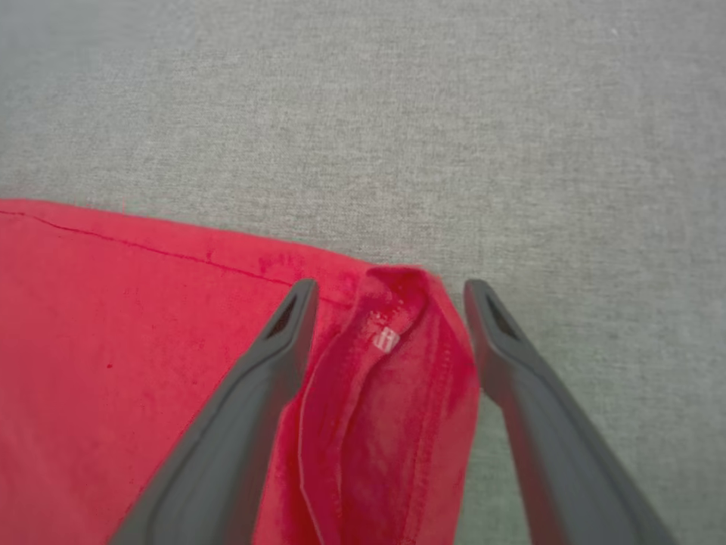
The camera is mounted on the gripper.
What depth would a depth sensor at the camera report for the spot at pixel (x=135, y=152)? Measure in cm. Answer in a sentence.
It's 18.2 centimeters away.
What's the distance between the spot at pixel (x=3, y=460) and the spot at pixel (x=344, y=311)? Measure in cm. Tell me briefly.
Roughly 14.4 centimeters.
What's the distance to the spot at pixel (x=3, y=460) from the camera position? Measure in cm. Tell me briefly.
14.2 centimeters from the camera.
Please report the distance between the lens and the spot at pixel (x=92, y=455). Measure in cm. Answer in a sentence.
It's about 13.6 centimeters away.
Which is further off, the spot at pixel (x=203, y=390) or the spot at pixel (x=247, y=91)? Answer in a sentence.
I think the spot at pixel (x=247, y=91).
